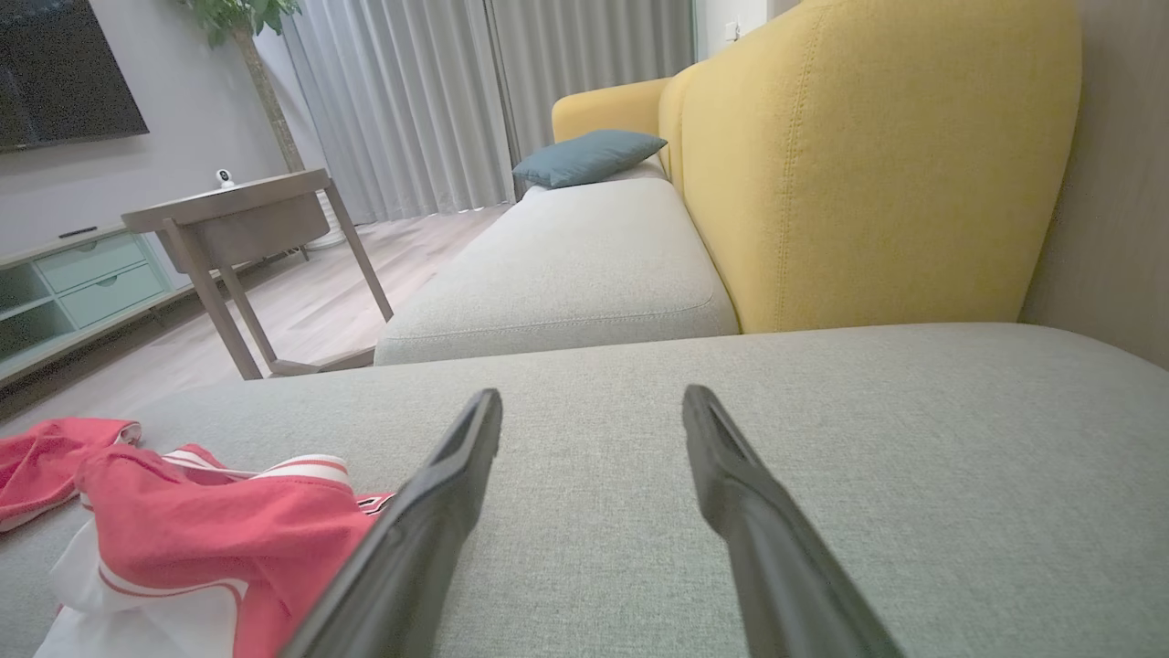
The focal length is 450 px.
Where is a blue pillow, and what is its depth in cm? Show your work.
Location: (586, 158)
Edges: (525, 179), (655, 136)
Span in pixels = sqrt((655 - 525)**2 + (179 - 136)**2) = 137 px
True span ~ 52.5 cm
Depth = focal length * true span / span in pixels = 450 * 52.5 / 137 = 172.4 cm
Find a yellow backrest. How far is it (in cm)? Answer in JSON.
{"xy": [879, 120], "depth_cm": 42.8}
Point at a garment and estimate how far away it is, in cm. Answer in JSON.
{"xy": [196, 567], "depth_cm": 18.9}
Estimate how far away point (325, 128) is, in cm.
357.0
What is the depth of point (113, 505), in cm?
18.7
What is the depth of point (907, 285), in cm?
49.9
